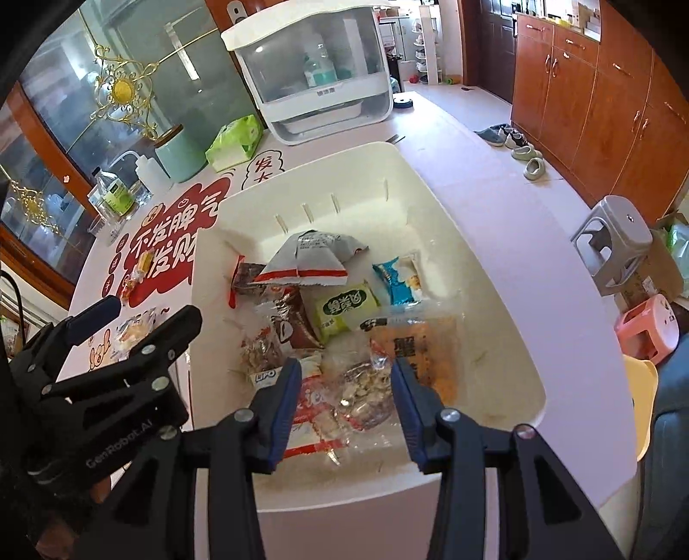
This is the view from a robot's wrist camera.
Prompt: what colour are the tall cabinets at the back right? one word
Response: Brown

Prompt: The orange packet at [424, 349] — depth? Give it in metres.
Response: about 0.194 metres

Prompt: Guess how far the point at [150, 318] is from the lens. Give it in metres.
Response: about 0.319 metres

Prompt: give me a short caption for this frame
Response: Gripper over a bin of packaged snacks

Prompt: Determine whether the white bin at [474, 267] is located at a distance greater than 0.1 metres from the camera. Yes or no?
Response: yes

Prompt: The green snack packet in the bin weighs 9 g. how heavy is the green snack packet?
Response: 9 g

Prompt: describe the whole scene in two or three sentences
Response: A black gripper is held over a white plastic bin containing assorted packaged snacks, on a pale table with red Chinese lettering. Behind the bin are a clear-fronted white storage box, a green tissue pack and some bottles near a window. On the right there are wooden cabinets, shoes on the floor and some small plastic stools.

